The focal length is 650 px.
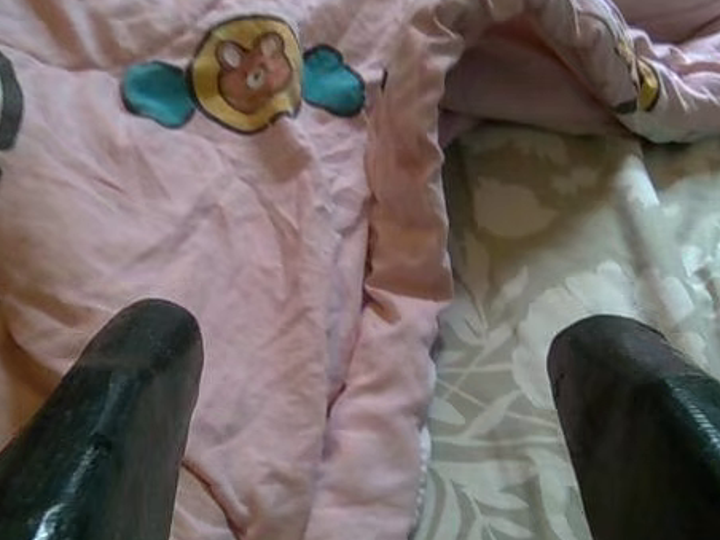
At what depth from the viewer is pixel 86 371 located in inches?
2.91

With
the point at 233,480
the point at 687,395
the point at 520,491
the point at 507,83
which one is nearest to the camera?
the point at 687,395

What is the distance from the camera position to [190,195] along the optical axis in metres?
0.320

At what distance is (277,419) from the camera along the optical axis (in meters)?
0.274

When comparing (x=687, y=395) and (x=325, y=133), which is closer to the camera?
(x=687, y=395)

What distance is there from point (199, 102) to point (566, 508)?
283mm

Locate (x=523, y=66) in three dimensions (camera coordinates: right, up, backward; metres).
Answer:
(0.098, 0.123, -0.399)

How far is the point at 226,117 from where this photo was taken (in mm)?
353

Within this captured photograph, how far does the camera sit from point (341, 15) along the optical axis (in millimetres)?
387

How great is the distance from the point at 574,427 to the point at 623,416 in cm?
1.9

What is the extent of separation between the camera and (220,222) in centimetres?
31.7

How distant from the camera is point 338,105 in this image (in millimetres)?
366

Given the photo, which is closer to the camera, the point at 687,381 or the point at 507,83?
the point at 687,381

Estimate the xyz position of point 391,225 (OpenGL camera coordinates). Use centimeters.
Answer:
(1.5, 2.4, -34.5)

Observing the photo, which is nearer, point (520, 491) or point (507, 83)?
point (520, 491)

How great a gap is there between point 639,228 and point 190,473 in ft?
1.019

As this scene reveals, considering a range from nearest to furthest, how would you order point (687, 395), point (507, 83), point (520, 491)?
1. point (687, 395)
2. point (520, 491)
3. point (507, 83)

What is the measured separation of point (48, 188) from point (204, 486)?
0.508 ft

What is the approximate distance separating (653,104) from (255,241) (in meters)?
0.284

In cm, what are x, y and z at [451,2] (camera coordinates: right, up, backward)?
(4.6, 13.8, -34.1)

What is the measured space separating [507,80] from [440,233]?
0.415 ft

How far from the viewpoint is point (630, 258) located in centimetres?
39.7

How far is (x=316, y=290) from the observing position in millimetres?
316
